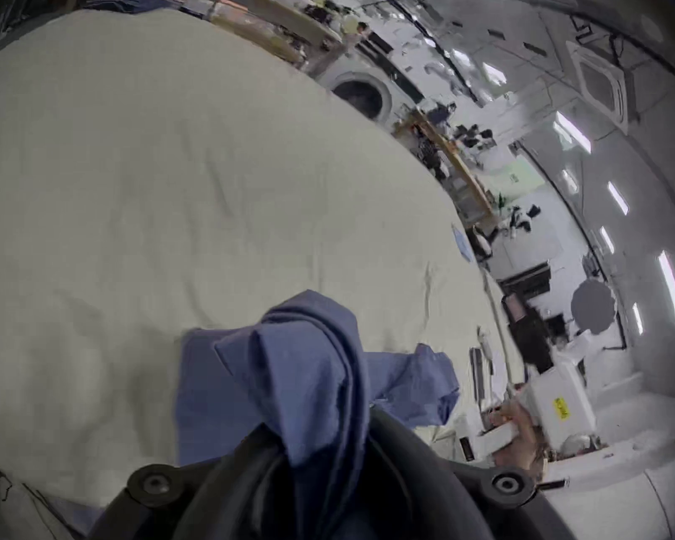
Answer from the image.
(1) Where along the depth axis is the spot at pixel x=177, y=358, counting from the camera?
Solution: Approx. 0.17 m.
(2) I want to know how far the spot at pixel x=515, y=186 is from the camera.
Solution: Approx. 4.10 m.
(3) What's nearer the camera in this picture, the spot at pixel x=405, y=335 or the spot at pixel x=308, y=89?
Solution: The spot at pixel x=405, y=335.
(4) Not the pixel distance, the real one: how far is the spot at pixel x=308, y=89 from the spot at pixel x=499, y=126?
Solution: Approx. 7.14 m.
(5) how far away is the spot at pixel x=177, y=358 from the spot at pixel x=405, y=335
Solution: Approx. 0.37 m.
